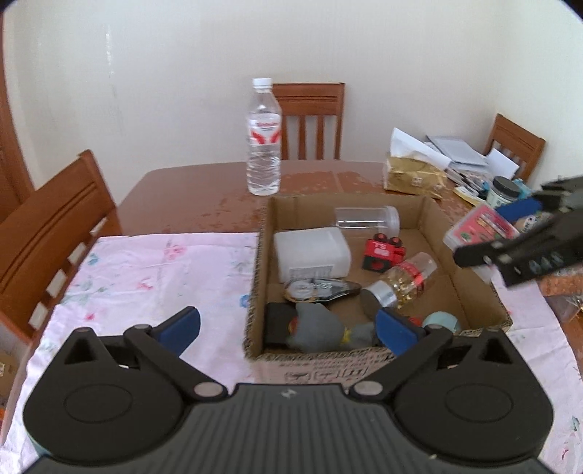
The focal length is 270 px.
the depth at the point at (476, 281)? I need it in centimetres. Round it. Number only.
25
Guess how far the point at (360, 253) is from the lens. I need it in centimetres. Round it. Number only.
37
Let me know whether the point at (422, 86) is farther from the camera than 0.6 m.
Yes
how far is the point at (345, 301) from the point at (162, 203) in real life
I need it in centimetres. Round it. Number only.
41
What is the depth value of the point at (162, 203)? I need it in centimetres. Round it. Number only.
51
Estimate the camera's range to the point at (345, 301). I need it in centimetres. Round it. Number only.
29
